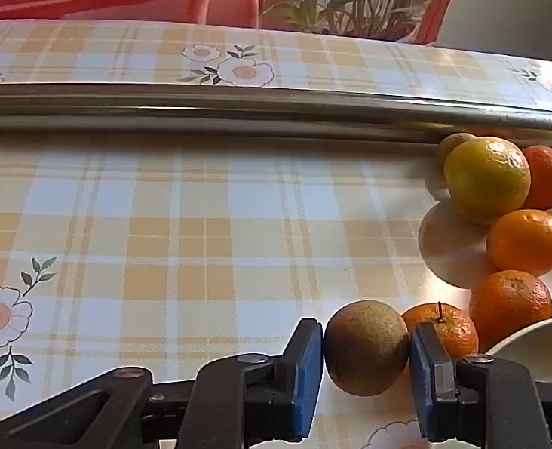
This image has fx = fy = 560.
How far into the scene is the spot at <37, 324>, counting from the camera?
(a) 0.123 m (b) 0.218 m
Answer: (b) 0.218 m
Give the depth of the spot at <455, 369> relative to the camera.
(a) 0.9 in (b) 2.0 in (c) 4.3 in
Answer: (c) 4.3 in
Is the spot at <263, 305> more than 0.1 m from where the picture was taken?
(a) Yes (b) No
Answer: (a) Yes
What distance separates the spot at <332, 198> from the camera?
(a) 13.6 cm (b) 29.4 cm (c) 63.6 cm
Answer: (b) 29.4 cm
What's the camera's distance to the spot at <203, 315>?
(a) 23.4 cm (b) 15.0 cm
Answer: (a) 23.4 cm
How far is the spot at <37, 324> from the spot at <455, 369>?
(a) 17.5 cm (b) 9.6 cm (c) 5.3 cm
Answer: (a) 17.5 cm
